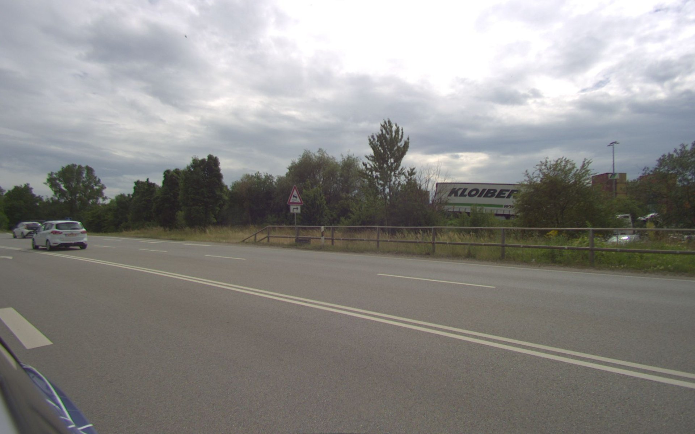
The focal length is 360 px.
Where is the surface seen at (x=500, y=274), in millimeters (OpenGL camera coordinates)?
(4230, -1520, -9623)

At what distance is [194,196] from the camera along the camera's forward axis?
3743cm

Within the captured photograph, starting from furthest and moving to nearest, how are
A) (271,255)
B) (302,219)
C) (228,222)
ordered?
(228,222), (302,219), (271,255)

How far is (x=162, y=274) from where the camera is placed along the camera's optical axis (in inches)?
399

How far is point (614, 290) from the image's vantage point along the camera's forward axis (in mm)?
7297

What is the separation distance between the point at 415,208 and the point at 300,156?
23.4m

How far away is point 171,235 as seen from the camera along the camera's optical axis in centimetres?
3725

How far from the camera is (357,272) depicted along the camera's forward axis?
10.2m

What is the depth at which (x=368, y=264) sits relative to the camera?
12.0 meters

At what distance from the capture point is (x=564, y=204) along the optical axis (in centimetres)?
1900

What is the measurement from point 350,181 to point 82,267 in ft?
108

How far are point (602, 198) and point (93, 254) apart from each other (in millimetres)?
24778

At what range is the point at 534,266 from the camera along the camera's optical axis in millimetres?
11030

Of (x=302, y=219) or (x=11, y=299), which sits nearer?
(x=11, y=299)

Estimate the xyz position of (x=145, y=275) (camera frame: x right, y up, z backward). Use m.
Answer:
(-5.44, -1.61, -9.99)

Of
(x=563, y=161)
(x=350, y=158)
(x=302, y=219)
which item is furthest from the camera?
(x=350, y=158)

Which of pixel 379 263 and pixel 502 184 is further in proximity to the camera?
pixel 502 184

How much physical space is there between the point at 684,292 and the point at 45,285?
13.8m

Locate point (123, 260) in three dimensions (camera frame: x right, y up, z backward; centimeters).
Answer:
(-862, -171, -1427)

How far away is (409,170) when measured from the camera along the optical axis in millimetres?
28777

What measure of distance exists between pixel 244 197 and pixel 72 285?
38.6 meters

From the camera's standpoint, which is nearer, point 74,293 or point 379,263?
point 74,293

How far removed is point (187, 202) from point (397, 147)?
79.6 ft
